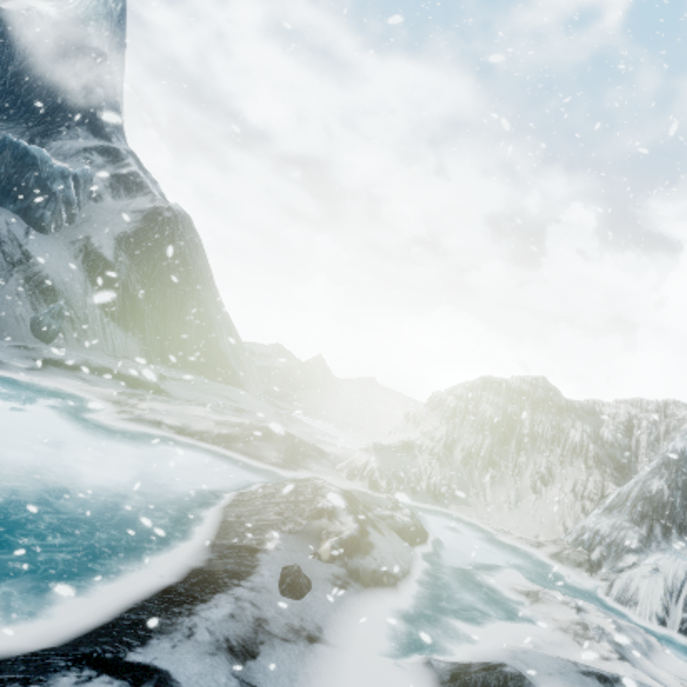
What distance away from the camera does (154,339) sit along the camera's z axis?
32.2 metres

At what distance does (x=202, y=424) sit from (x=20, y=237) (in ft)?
62.1

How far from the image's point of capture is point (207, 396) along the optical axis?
26.7 meters

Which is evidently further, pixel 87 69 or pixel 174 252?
pixel 87 69

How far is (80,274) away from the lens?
30641 mm

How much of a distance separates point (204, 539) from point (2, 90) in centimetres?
4779

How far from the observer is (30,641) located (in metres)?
5.19

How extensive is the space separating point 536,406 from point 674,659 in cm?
1173

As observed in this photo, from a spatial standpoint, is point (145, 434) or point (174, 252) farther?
point (174, 252)

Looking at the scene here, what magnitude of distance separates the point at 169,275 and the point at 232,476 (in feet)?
77.2

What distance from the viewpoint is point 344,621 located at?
7035 mm

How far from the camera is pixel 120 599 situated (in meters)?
6.28

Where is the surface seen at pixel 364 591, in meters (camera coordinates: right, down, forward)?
(0.36, 3.74, 8.09)

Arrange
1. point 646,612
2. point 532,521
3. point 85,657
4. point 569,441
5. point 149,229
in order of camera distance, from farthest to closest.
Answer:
1. point 149,229
2. point 569,441
3. point 532,521
4. point 646,612
5. point 85,657

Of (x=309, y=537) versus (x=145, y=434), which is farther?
(x=145, y=434)

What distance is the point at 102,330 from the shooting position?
29.0 metres

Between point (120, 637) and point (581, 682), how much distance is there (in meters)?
5.78

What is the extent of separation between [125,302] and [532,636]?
28.9 meters

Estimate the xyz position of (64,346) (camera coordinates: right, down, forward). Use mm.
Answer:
(-12930, 129, 26531)

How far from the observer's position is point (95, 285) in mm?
30878

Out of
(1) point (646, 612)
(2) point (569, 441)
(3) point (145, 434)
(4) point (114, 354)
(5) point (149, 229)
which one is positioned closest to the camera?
(1) point (646, 612)

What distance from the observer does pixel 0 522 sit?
7966 mm

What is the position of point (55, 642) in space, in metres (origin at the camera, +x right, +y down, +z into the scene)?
(-2.56, 2.71, 5.14)
